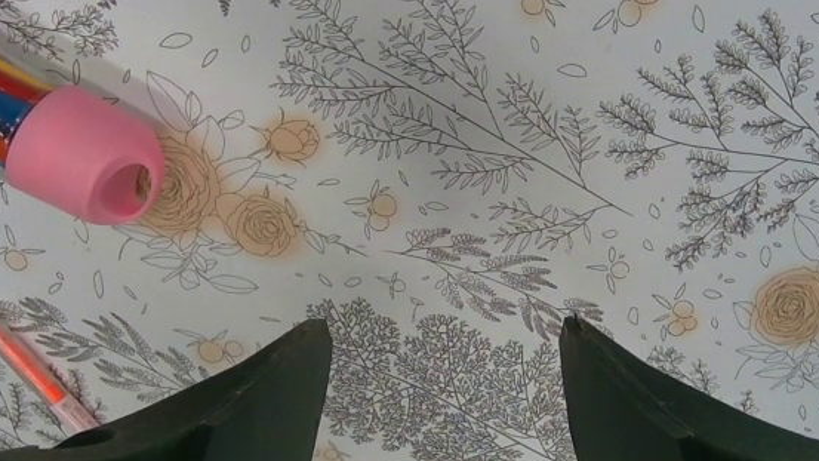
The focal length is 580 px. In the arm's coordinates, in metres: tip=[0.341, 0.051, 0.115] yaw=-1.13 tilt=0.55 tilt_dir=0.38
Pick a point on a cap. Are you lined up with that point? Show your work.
Cap: at (82, 153)
Spot straight below the gripper: (438, 222)
Error right in the image: about -0.120 m
Error up in the image: about 0.036 m
Image right, in the arm's axes = (cos(yaw), sin(yaw)) = (cos(-1.13), sin(-1.13)) = (0.427, -0.904)
Image up, in the arm's axes = (-sin(yaw), cos(yaw)) = (0.904, 0.427)
Move = error right * image right + error up * image up = -0.120 * (0.427, -0.904) + 0.036 * (0.904, 0.427) = (-0.019, 0.124) m
Goal = tip + move = (0.341, 0.051) + (-0.019, 0.124) = (0.322, 0.175) m
Distance to move = sqrt((-0.019)^2 + 0.124^2) = 0.125 m
Lined up (within 0.02 m)? 0.125 >= 0.02, so no
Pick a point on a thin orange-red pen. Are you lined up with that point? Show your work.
Thin orange-red pen: at (31, 368)
Spot straight below the gripper: (438, 222)
Error right in the image: about -0.183 m
Error up in the image: about -0.065 m
Image right, in the arm's axes = (cos(yaw), sin(yaw)) = (cos(-1.13), sin(-1.13)) = (0.427, -0.904)
Image up, in the arm's axes = (-sin(yaw), cos(yaw)) = (0.904, 0.427)
Move = error right * image right + error up * image up = -0.183 * (0.427, -0.904) + (-0.065) * (0.904, 0.427) = (-0.137, 0.138) m
Goal = tip + move = (0.341, 0.051) + (-0.137, 0.138) = (0.204, 0.189) m
Distance to move = sqrt((-0.137)^2 + 0.138^2) = 0.194 m
Lined up (within 0.02 m)? 0.194 >= 0.02, so no
